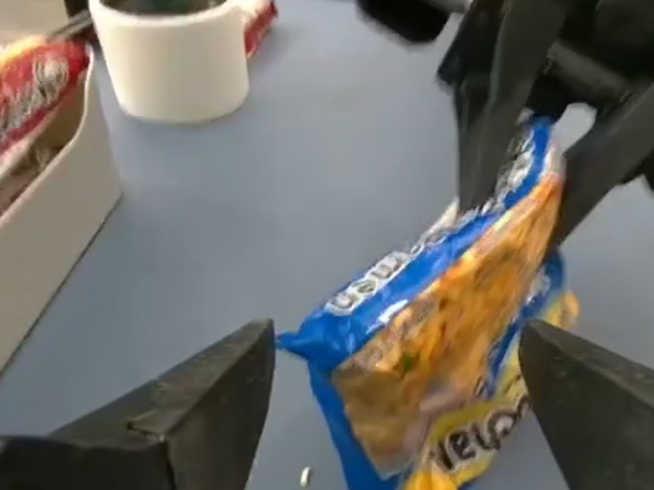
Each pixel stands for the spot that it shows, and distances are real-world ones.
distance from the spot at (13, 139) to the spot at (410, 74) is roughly 31.4 cm
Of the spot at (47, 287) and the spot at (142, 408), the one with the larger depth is the spot at (47, 287).
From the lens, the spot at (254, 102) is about 38.2 cm away.
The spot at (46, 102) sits 23.4 cm from the camera.
